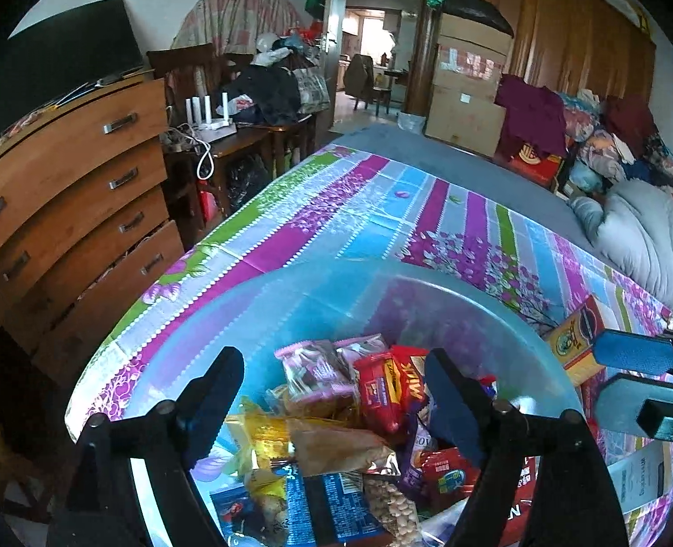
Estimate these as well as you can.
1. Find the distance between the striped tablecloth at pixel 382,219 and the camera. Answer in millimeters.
513 millimeters
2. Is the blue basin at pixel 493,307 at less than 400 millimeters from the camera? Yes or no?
Yes
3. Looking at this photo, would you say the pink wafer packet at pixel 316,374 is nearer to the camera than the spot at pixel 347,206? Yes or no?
Yes
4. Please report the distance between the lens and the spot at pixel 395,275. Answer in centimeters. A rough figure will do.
24 centimeters
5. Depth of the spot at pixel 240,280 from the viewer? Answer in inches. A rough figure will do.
14 inches
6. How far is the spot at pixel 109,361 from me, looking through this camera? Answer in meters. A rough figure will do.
0.23 meters
